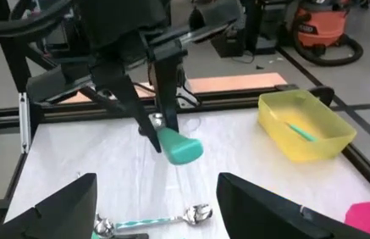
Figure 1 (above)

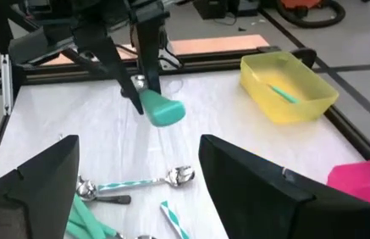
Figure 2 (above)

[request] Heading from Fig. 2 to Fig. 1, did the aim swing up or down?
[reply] up
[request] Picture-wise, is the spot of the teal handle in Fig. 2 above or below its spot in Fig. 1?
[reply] above
